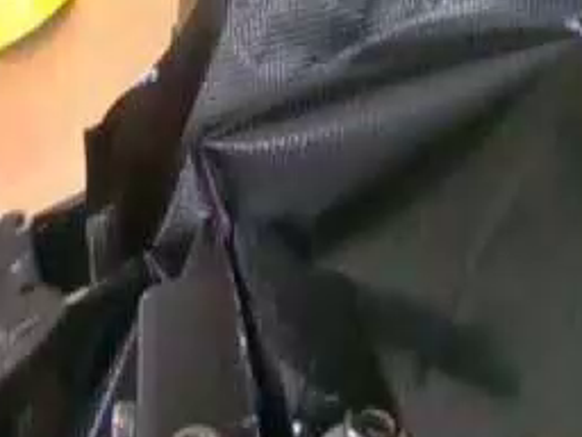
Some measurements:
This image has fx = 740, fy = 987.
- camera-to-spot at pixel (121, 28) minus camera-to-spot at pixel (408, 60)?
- 43.5 cm
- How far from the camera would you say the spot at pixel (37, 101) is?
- 59.0 cm
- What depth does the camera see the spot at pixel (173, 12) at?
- 57.0 cm
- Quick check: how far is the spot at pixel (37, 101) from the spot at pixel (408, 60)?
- 49.8 cm
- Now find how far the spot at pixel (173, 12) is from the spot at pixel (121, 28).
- 4.8 cm
